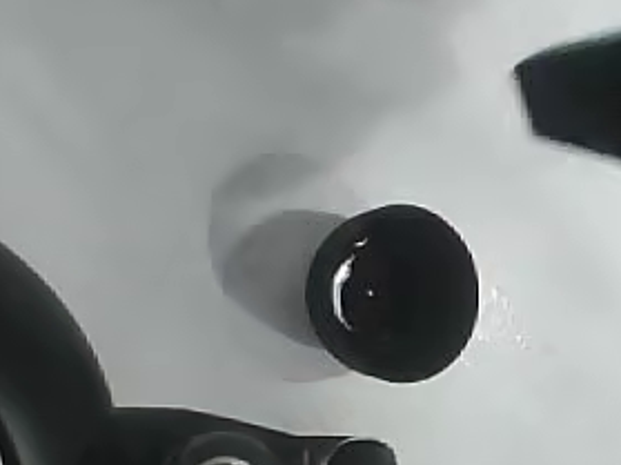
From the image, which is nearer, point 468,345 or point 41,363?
point 41,363

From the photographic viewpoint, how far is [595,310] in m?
0.378

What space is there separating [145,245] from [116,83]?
4.6 cm

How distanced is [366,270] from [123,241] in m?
0.071

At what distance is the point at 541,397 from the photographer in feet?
1.198

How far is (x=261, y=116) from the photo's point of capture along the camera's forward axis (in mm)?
336

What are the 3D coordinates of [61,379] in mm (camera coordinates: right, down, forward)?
(-50, 30, 228)

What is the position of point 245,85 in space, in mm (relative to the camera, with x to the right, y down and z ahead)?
(-19, -44, 335)

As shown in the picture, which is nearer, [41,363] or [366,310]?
[41,363]

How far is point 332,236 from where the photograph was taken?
32.7cm

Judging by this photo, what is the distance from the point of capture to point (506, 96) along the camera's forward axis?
373 millimetres

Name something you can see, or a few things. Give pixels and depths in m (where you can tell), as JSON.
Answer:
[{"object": "teacup", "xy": [392, 290], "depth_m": 0.335}, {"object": "spout", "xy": [270, 463]}]

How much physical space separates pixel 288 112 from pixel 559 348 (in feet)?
0.405

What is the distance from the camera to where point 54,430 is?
222 millimetres

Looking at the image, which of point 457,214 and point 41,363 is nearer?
point 41,363

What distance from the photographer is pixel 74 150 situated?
12.30 inches

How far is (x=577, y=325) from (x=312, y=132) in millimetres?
116

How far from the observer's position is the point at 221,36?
33.4 centimetres
